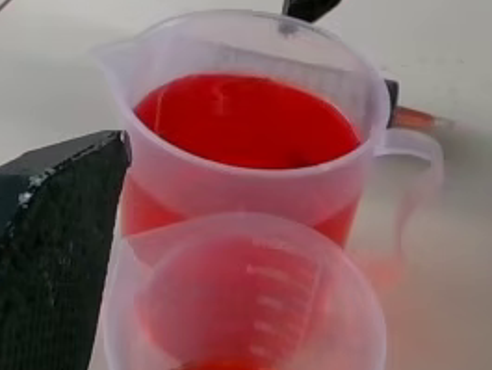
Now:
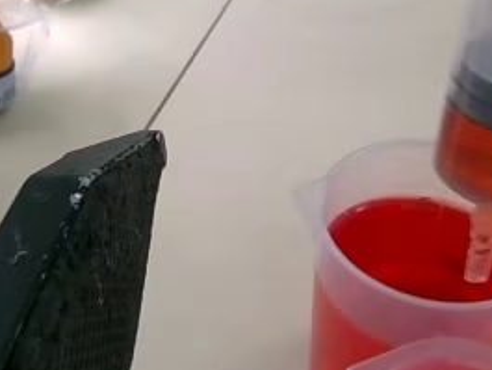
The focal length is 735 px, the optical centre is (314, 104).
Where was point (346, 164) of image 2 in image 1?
[166, 28]
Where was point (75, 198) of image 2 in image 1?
on the gripper
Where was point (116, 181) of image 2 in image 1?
on the gripper
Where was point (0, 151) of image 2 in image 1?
out of view
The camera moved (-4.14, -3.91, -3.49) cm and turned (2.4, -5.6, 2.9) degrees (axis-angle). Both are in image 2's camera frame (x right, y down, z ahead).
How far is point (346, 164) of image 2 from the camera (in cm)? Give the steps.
Match in image 1: (166, 28)
Lens distortion: small
Corrected for the turn = (166, 28) rotated by (-2.4, 5.6, -2.9) degrees = (237, 66)
Shift in x = 237 - 346 = -109 px
Pixels from centre = 237 - 314 = -77 px
Depth = (focal length * move right - pixels from centre * move ahead) / shift = (735 * (-4.14) - (-77) * (-3.49)) / (-109) = (-3042.9 - 268.73) / (-109) = -3311.63 / (-109) = 30.4 cm
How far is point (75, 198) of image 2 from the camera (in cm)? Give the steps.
Match in image 1: it moves with the camera, so can't triangulate
Depth ~ 7.2 cm
